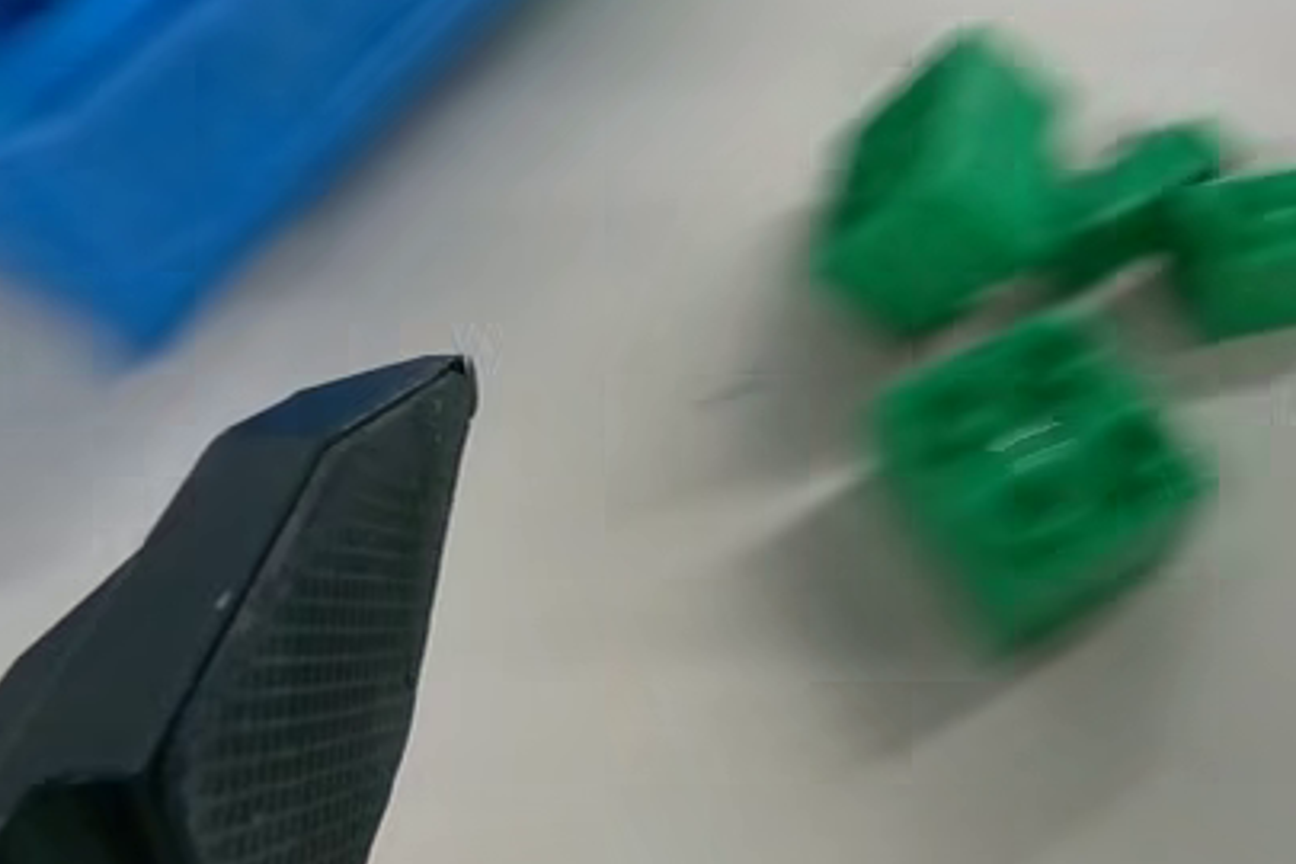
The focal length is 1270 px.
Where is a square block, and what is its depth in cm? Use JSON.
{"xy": [948, 187], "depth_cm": 16.6}
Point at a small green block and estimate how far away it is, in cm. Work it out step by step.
Position in the image: (1035, 459)
Edges: (964, 353), (1122, 590)
Size in pixels = √((1122 − 964)² + (590 − 353)²) = 285 px
Real size ≈ 3.5 cm
Distance from the camera = focal length × real size ÷ size in pixels = 1270 × 3.5 ÷ 285 = 15.6 cm
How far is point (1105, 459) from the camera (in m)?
0.150
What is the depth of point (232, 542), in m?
0.067
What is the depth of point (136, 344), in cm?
17.1
